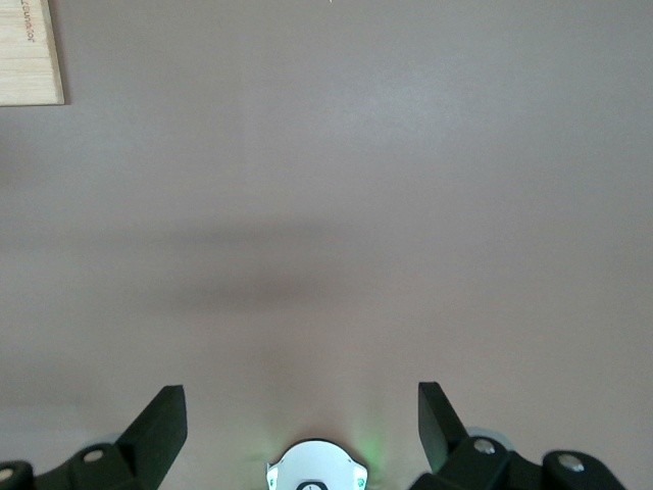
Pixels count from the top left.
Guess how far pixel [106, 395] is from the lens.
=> About 0.714 metres.
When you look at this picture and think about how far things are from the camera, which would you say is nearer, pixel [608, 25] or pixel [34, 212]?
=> Pixel [608, 25].
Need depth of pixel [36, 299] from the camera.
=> About 0.676 metres.
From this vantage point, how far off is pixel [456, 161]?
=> About 0.605 metres.
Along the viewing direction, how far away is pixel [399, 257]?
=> About 0.641 metres.
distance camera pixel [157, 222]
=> About 0.641 metres.
